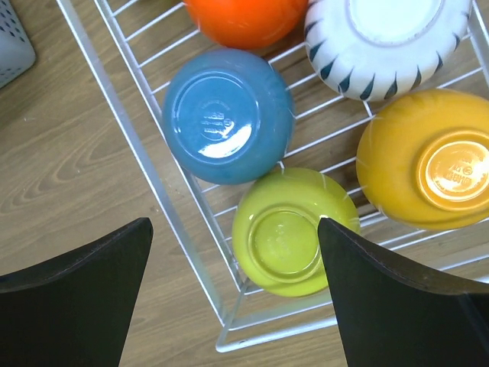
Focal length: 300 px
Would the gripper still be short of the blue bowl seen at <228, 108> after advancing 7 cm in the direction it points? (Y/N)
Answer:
Y
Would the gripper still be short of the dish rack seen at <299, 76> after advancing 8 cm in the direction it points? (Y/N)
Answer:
Y
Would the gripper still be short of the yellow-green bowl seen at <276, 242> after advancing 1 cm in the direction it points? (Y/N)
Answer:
Y
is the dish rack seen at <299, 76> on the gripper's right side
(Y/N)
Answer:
Y
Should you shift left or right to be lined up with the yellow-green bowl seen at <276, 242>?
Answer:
Right, I think.
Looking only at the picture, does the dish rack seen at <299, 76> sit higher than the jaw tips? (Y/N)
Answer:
Y.
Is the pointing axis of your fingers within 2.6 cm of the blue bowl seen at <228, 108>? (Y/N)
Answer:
Y
